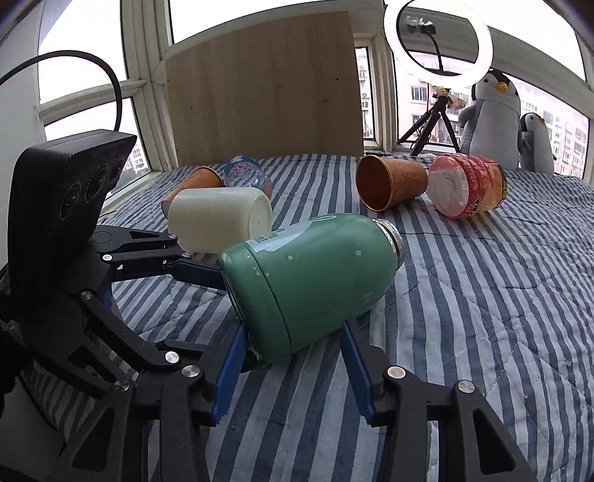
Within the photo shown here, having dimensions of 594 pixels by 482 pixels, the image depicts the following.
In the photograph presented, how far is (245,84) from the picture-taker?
0.536 m

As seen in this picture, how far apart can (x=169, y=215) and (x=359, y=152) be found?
46.6 centimetres

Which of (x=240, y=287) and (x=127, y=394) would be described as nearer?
(x=127, y=394)

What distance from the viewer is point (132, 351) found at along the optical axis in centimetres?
8.5

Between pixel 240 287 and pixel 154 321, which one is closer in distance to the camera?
pixel 240 287

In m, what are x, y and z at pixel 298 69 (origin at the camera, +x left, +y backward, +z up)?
(-0.006, -0.492, 0.427)

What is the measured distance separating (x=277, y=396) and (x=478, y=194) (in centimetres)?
29.4

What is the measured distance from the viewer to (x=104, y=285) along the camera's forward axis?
106 millimetres

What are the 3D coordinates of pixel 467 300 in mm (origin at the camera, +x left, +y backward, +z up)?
(-144, -163, -47)

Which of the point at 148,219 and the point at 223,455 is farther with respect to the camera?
the point at 148,219

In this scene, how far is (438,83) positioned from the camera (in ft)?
1.301

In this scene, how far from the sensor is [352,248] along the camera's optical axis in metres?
0.139

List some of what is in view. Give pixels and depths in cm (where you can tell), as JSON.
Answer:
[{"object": "white cup", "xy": [219, 220], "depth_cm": 22.4}, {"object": "green cup", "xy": [311, 281], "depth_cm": 12.5}, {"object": "plush penguins", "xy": [492, 115]}, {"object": "bed", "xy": [489, 304], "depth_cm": 15.4}]

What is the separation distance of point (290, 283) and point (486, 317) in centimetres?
16.2

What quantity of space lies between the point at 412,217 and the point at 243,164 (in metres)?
0.254

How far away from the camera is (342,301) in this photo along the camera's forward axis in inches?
5.22

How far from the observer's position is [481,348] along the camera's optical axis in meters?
0.124

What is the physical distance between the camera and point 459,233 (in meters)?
0.246
